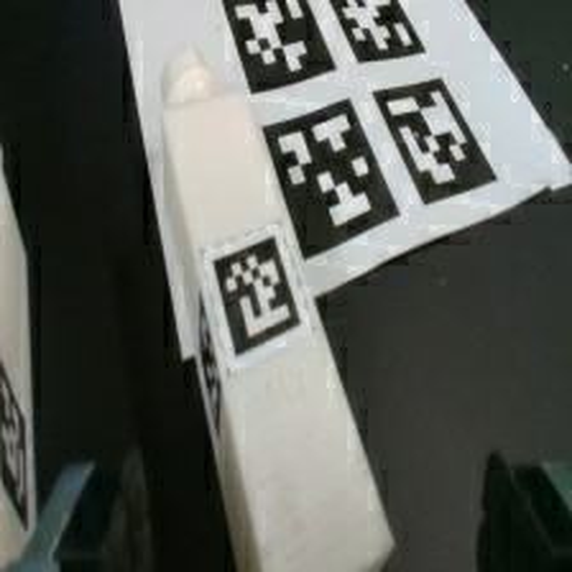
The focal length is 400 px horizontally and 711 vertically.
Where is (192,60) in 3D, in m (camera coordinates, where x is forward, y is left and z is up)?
(0.155, 0.037, 0.048)

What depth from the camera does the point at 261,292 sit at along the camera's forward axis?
11.6cm

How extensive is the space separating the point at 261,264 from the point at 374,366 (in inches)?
2.10

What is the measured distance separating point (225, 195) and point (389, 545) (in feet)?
0.244

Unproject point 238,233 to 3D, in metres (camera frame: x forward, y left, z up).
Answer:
(0.123, 0.016, 0.008)

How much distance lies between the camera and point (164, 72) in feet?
0.515

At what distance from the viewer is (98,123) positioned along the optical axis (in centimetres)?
17.3

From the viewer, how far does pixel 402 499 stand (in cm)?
13.2

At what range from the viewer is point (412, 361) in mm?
153

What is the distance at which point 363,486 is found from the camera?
99 mm

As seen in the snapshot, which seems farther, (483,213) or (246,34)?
(246,34)

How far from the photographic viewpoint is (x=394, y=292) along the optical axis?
16.4cm

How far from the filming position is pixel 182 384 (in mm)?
135

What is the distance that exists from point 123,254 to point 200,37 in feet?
0.288

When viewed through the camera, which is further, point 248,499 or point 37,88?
point 37,88

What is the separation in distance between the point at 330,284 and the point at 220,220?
0.175 feet

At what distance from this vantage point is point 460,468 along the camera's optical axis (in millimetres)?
140

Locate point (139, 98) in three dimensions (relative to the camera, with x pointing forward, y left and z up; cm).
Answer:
(18.3, 6.8, 4.7)

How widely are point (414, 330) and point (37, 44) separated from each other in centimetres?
18.3

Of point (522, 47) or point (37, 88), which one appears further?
point (522, 47)

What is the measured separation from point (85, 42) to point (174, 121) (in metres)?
0.088

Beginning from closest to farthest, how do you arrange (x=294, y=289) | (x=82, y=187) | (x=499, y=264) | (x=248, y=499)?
(x=248, y=499) → (x=294, y=289) → (x=82, y=187) → (x=499, y=264)

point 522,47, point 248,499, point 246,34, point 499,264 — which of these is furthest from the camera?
point 522,47
